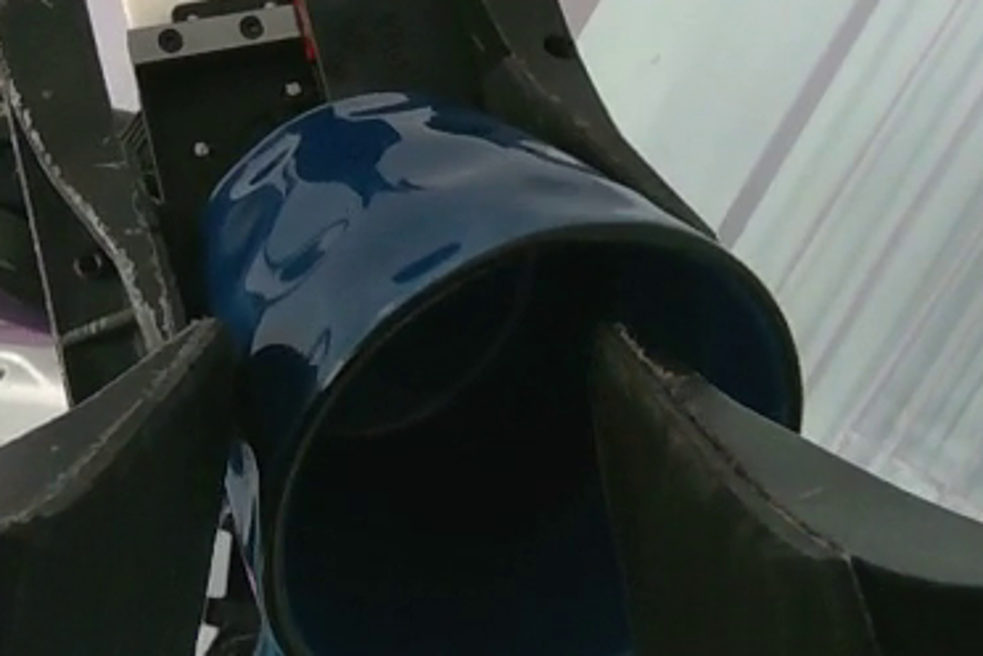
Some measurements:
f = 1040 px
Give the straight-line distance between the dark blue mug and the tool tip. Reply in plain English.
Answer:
Straight-line range from the fingertips to the dark blue mug: 1.9 cm.
